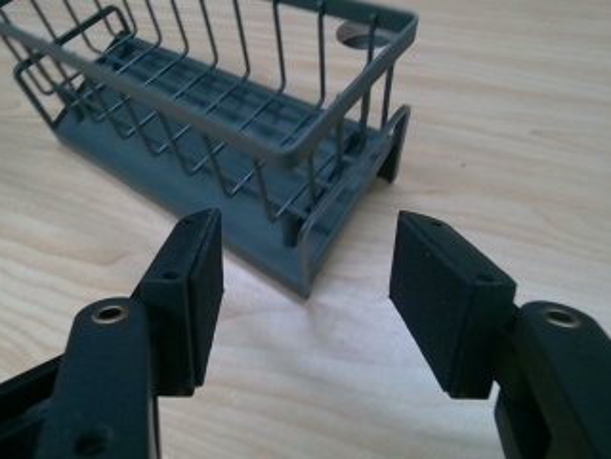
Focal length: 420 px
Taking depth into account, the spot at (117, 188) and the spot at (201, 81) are 9.3 centimeters apart.
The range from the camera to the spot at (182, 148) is 25.9 centimeters.
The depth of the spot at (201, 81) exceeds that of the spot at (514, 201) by 4.1 centimeters.
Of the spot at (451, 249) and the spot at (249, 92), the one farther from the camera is the spot at (249, 92).
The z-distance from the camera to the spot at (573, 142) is 26.2 centimeters.
